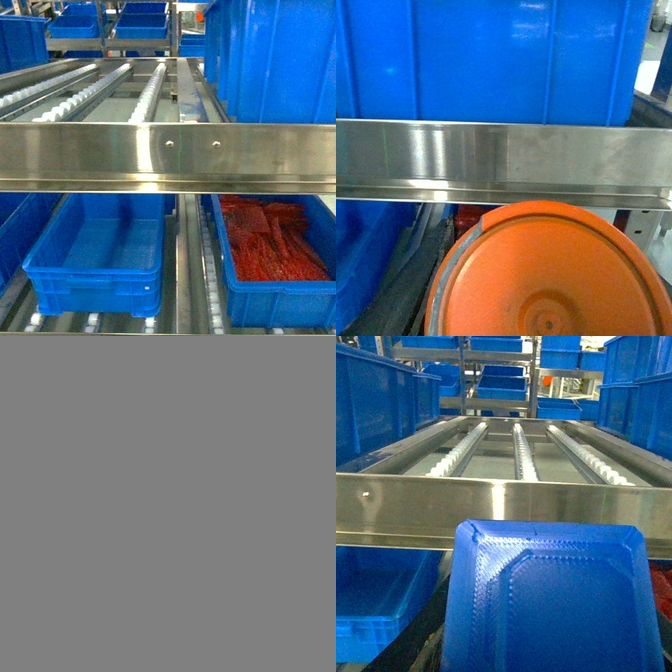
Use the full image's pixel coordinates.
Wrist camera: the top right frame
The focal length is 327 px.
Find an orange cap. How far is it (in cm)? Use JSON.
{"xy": [551, 275], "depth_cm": 6.3}
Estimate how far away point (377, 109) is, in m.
0.34
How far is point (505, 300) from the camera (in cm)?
6.2
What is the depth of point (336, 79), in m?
0.33
